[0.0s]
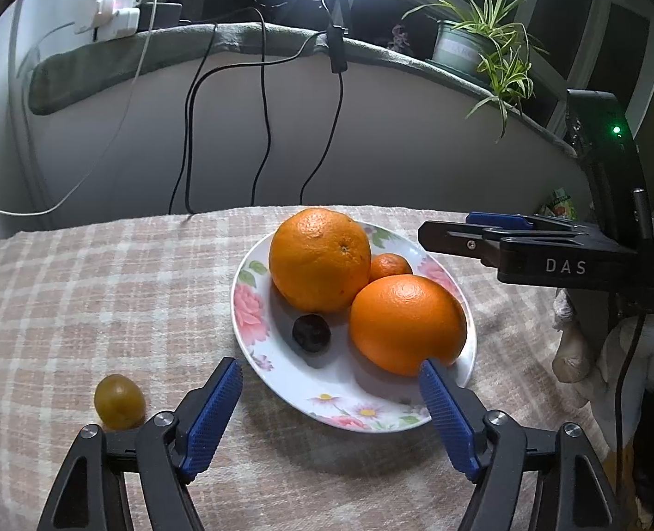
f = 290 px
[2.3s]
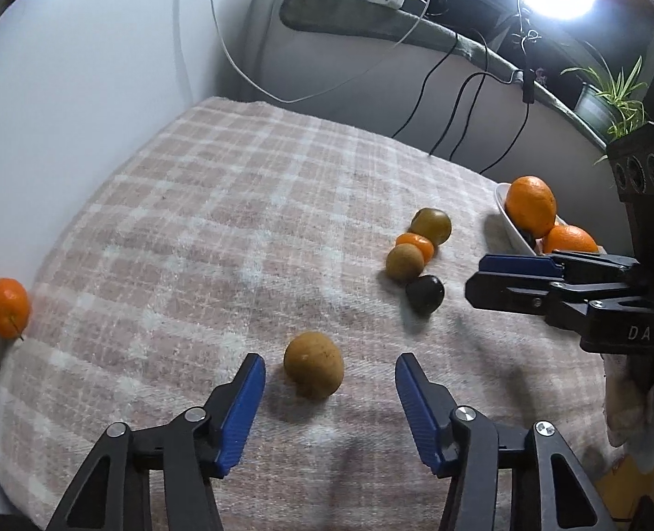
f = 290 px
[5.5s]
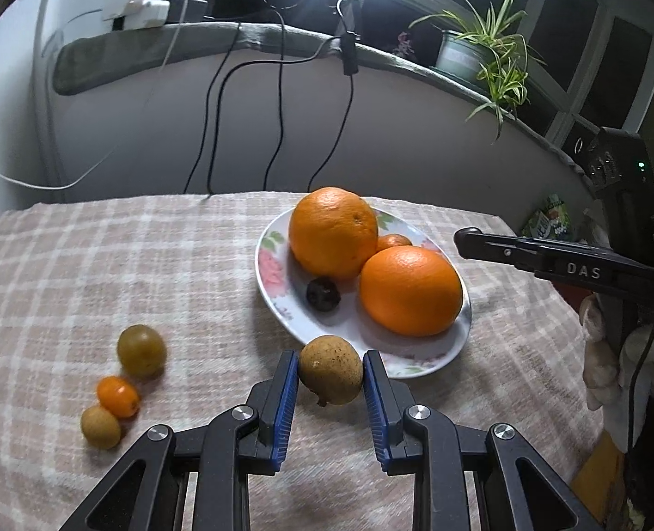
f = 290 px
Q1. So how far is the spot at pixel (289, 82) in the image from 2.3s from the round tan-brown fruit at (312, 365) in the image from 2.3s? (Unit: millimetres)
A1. 490 mm

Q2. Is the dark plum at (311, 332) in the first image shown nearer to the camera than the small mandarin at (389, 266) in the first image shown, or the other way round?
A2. the dark plum

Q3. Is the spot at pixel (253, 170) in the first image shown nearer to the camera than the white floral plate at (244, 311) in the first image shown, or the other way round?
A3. the white floral plate at (244, 311) in the first image shown

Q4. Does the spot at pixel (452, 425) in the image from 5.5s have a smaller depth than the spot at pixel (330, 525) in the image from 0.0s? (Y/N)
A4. Y

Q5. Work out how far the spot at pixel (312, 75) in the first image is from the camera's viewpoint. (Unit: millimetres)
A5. 320 mm

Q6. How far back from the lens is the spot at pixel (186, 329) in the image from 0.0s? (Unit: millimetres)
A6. 180 mm

